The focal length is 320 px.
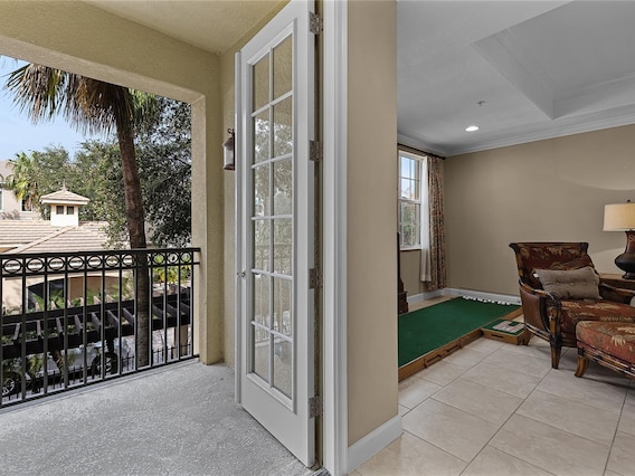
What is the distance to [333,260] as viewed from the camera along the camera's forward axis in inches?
56.9

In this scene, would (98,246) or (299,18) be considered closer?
(299,18)

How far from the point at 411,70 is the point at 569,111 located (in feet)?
8.35

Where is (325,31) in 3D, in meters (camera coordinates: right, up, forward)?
(0.04, 0.97, 1.49)

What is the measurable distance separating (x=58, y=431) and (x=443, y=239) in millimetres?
5337

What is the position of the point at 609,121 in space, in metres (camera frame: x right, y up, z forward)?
(3.75, 1.50, 4.15)

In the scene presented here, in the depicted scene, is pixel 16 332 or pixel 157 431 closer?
pixel 157 431

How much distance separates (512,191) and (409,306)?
2411mm

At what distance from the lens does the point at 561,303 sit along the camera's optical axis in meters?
2.88

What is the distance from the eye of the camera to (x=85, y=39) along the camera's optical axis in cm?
199

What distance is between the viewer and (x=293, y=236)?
1601 millimetres

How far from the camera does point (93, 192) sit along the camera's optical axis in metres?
4.69

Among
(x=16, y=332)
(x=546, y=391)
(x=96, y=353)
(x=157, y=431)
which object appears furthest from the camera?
(x=96, y=353)

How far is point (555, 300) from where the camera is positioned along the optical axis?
2757mm

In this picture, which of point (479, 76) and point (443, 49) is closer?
point (443, 49)

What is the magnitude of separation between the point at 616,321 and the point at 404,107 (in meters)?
2.92

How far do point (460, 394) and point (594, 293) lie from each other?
1.93m

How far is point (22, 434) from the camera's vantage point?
1701 millimetres

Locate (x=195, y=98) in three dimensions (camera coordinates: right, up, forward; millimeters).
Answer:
(-1045, 1184, 2671)

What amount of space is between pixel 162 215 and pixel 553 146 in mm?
5658

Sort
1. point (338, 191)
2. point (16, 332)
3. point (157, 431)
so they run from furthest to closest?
1. point (16, 332)
2. point (157, 431)
3. point (338, 191)

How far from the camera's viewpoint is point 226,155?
2.40m

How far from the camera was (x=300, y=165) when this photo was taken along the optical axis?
1.55 m
